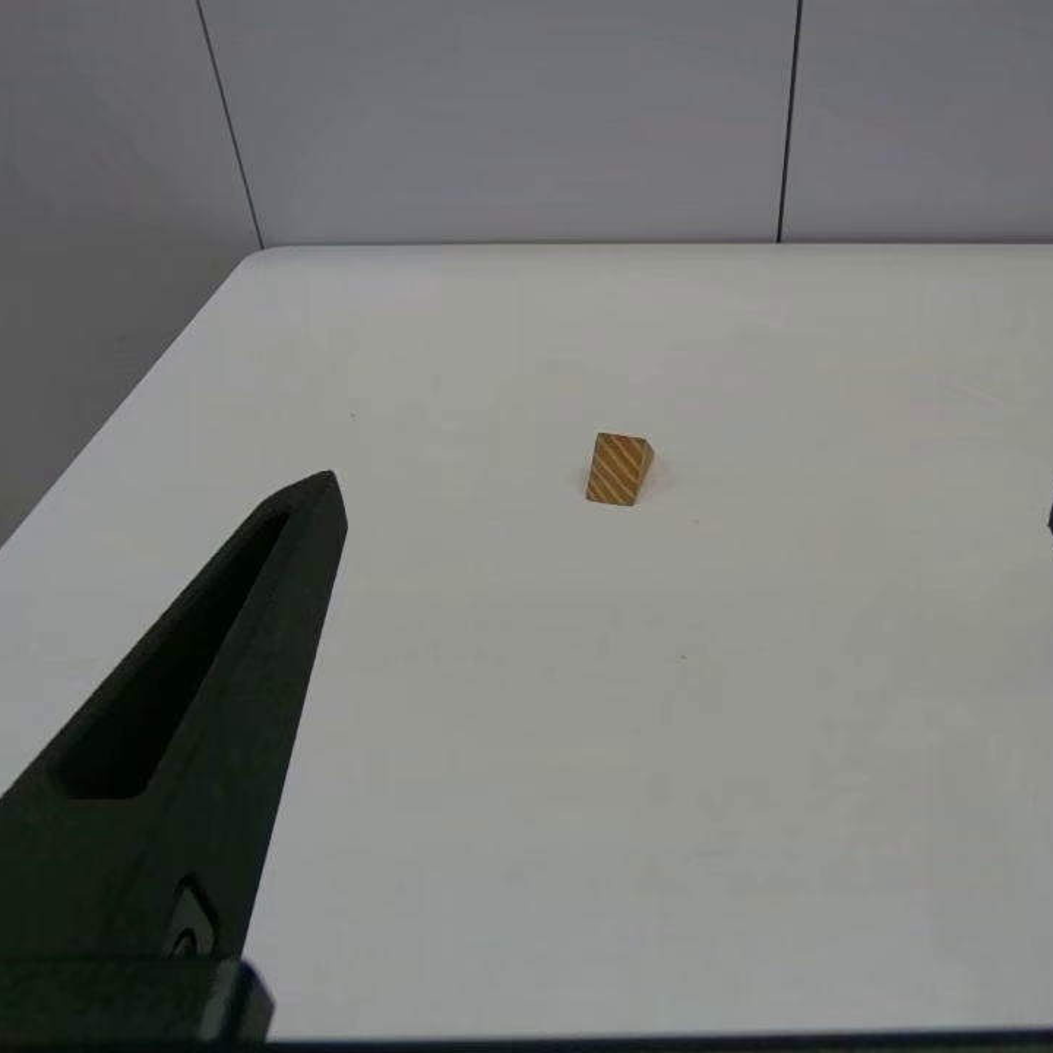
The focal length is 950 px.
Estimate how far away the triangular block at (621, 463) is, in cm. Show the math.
Actual size: about 3.5 cm
Endpoints: (614, 504), (627, 434)
Size in pixels = sqrt((627 - 614)^2 + (504 - 434)^2) = 71 px
Depth = focal length * actual size / size in pixels = 950 * 3.5 / 71 = 46.8 cm
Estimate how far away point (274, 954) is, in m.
0.29
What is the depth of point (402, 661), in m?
0.39
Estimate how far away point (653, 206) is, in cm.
70.6
